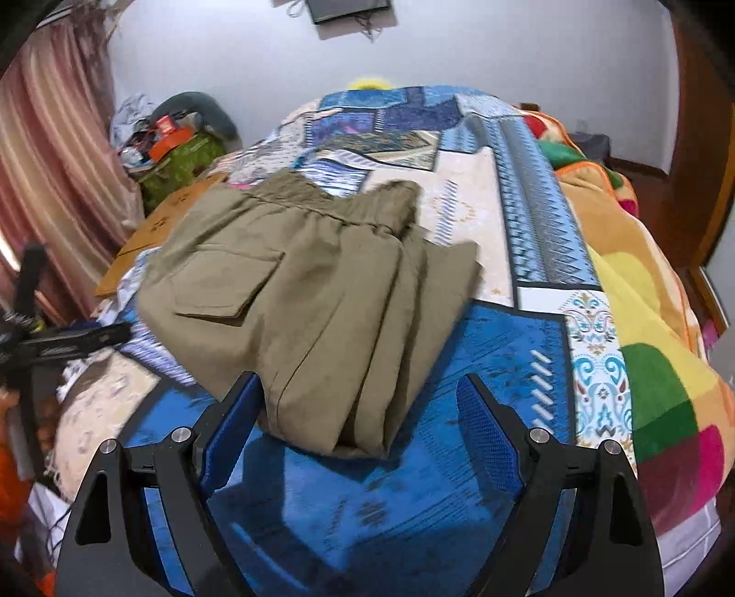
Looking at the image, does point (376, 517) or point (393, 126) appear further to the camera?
point (393, 126)

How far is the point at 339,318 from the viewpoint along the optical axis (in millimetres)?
141

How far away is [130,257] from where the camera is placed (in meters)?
0.615

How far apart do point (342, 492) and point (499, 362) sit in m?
0.114

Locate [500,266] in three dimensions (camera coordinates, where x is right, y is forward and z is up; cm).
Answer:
(12.1, 22.2, 3.3)

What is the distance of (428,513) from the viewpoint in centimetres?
9.2

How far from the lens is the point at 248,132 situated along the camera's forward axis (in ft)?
4.747

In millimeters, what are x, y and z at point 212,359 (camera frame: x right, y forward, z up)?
(-78, 136, -29)

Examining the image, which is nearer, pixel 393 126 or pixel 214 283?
pixel 214 283

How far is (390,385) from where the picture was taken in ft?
0.396

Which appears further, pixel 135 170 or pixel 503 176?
pixel 135 170

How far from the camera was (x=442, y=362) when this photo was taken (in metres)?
0.154

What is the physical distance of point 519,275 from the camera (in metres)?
0.209

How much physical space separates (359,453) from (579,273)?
0.224 meters

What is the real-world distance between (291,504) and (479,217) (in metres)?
0.303

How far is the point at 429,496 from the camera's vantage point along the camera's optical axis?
0.098 metres

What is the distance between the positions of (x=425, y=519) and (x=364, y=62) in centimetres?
165.4

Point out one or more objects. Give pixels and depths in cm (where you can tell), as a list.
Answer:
- bright multicoloured blanket (652, 349)
- patterned blue bedspread (496, 367): 15.1 cm
